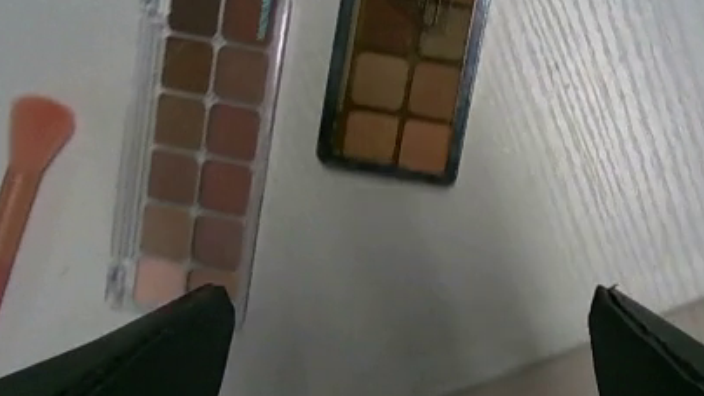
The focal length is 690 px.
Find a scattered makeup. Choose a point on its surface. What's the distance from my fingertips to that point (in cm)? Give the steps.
Where the fingertips would meet: pixel (408, 303), depth ≈ 14.9 cm
Scattered makeup: pixel (215, 28), depth ≈ 24.8 cm
Ahead = object depth - fingertip depth = 24.8 - 14.9 = 9.9 cm
Right of the fingertips ≈ -7.5 cm
Down from the fingertips ≈ -8.9 cm
Distance = sqrt(ahead^2 + right^2 + down^2) = sqrt(9.9^2 + (-7.5)^2 + (-8.9)^2) = 15.3 cm
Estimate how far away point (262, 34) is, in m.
0.247
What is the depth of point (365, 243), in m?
0.257
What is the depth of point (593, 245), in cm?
25.1
